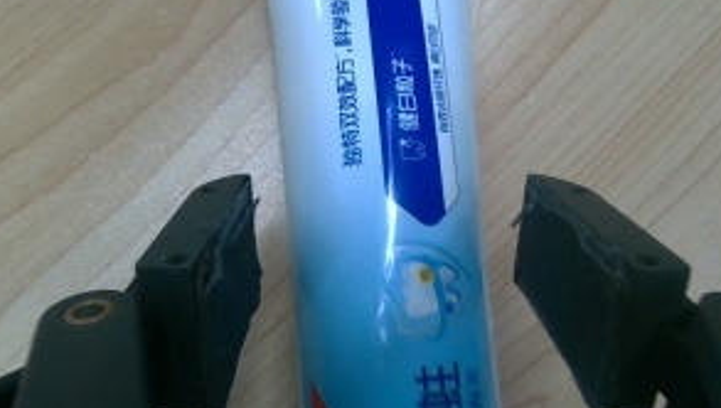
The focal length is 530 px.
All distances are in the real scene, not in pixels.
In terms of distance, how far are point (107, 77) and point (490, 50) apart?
9.4 cm

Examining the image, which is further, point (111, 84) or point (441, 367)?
point (111, 84)

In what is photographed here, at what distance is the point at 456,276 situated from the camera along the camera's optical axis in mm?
102

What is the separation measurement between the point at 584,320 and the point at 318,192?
0.053 m

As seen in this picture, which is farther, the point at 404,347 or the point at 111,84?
the point at 111,84

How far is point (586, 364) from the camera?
82mm

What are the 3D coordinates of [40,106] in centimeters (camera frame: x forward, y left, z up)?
(12.6, 7.6, 2.3)

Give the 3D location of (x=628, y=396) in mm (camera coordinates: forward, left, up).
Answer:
(77, -39, -28)

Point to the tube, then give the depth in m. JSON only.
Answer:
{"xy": [382, 234], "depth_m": 0.101}

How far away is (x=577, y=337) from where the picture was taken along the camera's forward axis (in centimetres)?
8.4

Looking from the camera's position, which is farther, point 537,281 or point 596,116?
point 596,116

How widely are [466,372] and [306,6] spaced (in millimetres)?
79

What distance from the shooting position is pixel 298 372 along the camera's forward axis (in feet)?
0.394

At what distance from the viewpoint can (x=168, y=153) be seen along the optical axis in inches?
4.97

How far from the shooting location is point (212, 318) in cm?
7.7

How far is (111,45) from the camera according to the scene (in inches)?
5.10

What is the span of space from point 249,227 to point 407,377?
40 millimetres

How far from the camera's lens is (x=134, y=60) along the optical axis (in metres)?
0.129
